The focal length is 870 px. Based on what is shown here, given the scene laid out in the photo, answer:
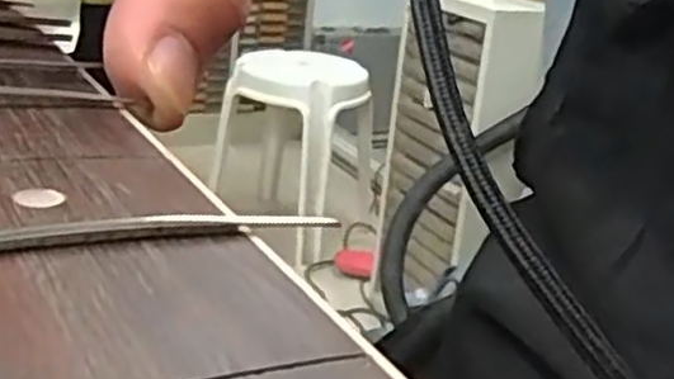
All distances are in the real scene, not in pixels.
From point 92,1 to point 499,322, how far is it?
0.636 ft

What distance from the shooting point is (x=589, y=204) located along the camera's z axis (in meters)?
0.249

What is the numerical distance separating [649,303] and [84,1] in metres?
0.217

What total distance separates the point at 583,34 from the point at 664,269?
0.068 metres

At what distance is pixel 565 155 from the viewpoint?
250mm

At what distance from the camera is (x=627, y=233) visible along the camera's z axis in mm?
244

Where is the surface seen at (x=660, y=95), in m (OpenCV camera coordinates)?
(0.082, -0.024, 0.218)

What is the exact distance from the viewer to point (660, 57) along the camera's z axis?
21.1 centimetres

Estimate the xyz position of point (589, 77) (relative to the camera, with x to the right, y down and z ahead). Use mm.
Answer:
(68, -30, 233)

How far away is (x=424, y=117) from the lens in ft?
5.579

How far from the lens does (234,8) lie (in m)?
0.172

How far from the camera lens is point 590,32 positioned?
0.738ft

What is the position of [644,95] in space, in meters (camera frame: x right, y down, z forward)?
(0.079, -0.024, 0.223)

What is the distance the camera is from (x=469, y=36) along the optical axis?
155.1cm

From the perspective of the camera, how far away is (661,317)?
0.239 m
